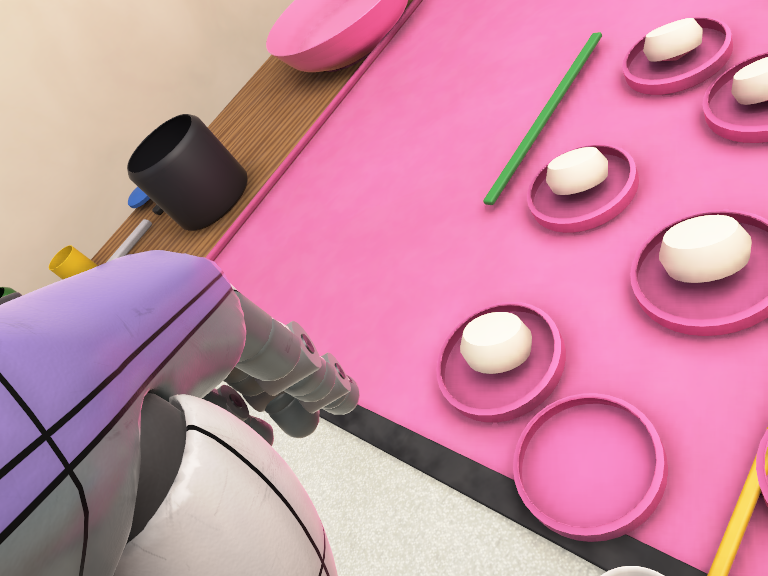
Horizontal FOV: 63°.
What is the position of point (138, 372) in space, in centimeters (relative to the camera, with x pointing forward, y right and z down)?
(8.6, -3.3, 1.1)

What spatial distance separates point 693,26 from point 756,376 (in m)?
0.425

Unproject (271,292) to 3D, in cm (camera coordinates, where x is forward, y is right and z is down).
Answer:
(87.4, -15.6, 0.6)

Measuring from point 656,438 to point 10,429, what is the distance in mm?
485

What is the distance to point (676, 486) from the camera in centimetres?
46.4

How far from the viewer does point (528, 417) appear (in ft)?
1.833

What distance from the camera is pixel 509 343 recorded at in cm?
56.2

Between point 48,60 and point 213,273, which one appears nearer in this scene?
point 213,273

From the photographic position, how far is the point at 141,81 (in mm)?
1414

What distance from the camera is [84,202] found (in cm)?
138.0

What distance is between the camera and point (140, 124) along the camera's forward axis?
1.431 metres

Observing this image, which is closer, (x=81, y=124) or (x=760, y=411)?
(x=760, y=411)

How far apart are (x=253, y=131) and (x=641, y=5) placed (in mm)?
734

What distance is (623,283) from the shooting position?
23.36 inches

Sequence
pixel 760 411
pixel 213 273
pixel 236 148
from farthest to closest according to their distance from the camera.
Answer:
pixel 236 148 > pixel 760 411 > pixel 213 273

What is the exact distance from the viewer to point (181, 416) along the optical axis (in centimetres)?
9.0

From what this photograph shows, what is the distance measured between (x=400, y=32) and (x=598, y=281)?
0.753 metres

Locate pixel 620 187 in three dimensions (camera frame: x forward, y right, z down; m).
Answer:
(0.662, 0.248, -0.105)

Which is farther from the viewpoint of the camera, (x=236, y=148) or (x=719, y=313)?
(x=236, y=148)

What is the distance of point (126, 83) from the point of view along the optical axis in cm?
139.3

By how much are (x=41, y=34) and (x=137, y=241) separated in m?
0.471

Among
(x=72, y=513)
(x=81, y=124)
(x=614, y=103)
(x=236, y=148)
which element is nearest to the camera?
(x=72, y=513)

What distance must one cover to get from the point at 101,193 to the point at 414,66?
2.540 ft
